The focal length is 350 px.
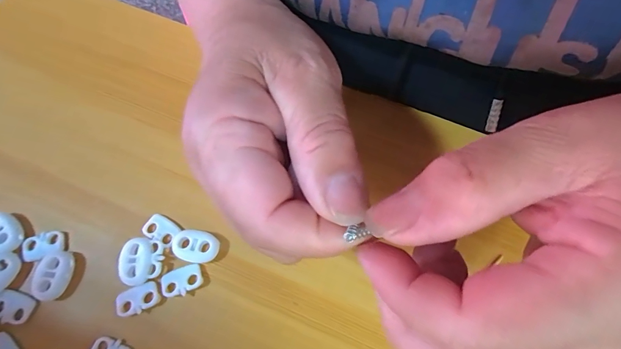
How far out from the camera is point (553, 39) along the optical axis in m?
0.135

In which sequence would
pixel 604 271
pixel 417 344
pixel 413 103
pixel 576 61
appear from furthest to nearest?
pixel 413 103
pixel 576 61
pixel 417 344
pixel 604 271

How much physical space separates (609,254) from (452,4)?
11.1 centimetres

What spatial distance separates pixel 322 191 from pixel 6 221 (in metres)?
0.172

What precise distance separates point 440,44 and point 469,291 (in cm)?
10.8

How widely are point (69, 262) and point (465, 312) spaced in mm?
178

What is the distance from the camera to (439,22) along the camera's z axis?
146mm

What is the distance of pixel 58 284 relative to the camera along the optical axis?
0.569 ft

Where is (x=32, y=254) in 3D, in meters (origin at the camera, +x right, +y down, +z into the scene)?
(-0.135, 0.039, 0.182)

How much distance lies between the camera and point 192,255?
175 millimetres

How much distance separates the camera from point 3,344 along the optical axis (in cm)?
16.8

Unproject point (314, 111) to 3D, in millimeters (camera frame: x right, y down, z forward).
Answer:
(2, -21, 116)

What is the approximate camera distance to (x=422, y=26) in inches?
5.89

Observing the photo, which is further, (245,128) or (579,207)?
(245,128)

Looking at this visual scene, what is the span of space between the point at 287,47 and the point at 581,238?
106mm

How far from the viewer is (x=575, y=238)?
0.083m

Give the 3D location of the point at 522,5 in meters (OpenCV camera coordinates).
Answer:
(0.083, -0.066, 0.133)

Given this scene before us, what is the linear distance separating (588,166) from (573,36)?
0.074 metres

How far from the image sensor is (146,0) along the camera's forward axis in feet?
3.208

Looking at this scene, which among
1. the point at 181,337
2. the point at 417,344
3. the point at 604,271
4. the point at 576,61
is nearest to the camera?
the point at 604,271

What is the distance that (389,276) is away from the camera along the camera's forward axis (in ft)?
0.334

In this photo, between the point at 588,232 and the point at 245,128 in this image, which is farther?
the point at 245,128

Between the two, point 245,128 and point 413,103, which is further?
point 413,103
